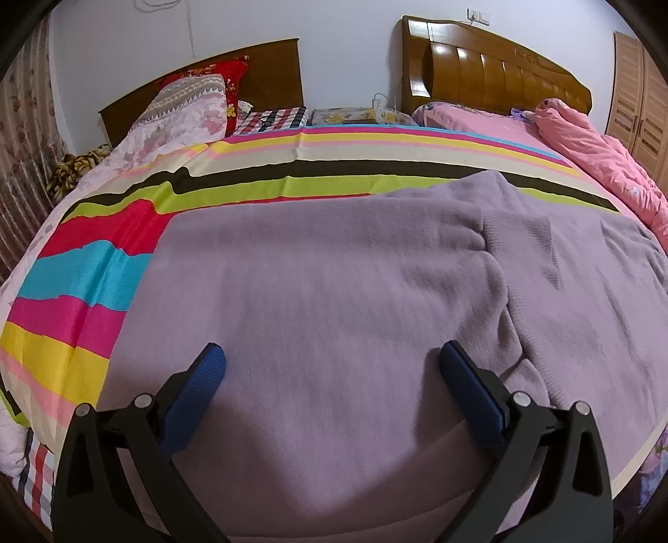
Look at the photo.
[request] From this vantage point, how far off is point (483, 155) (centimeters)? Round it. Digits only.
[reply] 32
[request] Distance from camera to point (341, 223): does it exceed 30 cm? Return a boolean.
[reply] false
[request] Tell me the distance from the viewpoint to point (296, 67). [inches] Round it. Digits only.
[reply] 44
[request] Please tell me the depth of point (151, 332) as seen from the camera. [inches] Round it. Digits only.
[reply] 5
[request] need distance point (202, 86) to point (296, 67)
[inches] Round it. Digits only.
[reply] 22
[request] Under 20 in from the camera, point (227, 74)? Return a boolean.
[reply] false
